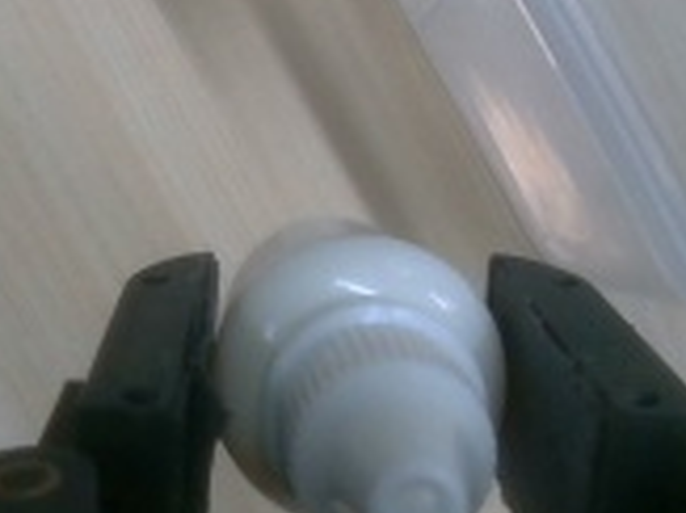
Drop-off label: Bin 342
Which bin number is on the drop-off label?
The drop-off label says bin 342.
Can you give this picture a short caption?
White bottle in a black gripper
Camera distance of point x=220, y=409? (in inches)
3.6
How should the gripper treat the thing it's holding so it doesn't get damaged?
Grip it gently but firmly by its sides, without squeezing too hard.
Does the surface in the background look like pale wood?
Yes, it looks like pale wood.
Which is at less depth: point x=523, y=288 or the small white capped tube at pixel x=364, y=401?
small white capped tube at pixel x=364, y=401
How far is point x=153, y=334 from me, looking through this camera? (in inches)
3.4
